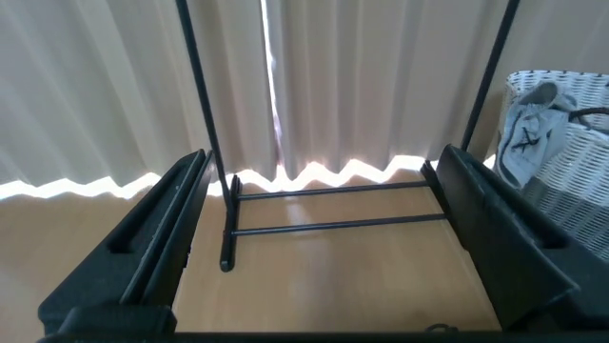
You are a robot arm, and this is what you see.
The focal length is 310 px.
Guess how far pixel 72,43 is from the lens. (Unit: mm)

898 mm

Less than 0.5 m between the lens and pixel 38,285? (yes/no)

no

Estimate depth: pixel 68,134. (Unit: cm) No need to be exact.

109 cm

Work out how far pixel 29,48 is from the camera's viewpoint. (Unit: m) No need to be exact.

0.88 m

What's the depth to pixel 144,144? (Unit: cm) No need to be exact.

115 cm

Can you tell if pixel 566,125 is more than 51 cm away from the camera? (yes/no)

yes

